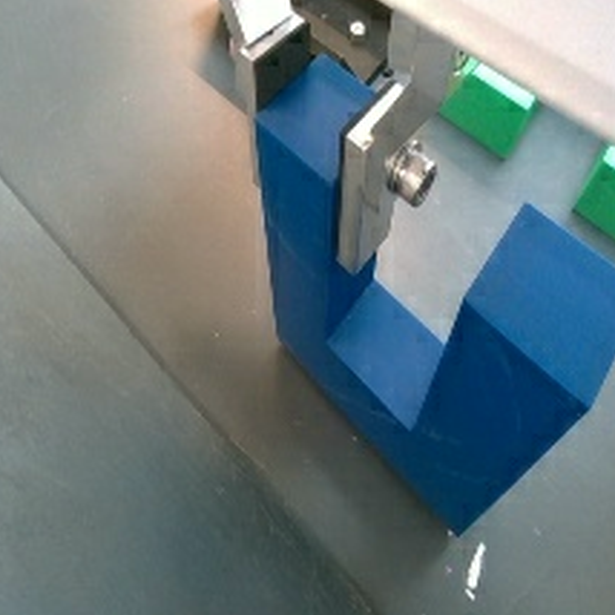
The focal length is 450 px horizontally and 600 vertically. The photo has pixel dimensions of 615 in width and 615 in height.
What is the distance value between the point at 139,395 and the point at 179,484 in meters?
0.036

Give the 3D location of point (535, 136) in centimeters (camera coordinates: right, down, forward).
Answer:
(13.8, -7.8, 27.2)

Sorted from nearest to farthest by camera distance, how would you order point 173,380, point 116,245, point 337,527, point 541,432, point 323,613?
point 541,432
point 323,613
point 337,527
point 173,380
point 116,245

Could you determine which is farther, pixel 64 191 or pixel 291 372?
pixel 64 191

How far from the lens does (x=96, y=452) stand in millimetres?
150

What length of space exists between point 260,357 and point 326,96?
10.8 cm

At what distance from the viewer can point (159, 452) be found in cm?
16.4

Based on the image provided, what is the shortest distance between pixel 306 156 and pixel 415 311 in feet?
0.398

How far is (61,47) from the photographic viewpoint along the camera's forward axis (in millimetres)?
290

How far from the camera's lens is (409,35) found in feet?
0.316

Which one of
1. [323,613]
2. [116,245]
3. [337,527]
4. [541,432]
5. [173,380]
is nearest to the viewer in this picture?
[541,432]

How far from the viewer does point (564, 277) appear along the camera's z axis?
0.343 feet

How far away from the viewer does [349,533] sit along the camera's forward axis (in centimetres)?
18.6

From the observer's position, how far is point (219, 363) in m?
0.211

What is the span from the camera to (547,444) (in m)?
0.108

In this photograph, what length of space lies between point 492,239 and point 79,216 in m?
0.225

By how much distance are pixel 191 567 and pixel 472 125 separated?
0.760ft

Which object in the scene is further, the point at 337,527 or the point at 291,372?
the point at 291,372

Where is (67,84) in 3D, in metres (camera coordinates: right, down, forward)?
(-0.153, -0.107, 0.277)

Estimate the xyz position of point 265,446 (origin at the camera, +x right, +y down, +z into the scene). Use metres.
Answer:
(-0.018, 0.046, 0.198)

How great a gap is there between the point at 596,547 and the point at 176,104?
27.5cm

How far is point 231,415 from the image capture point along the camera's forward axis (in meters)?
0.202
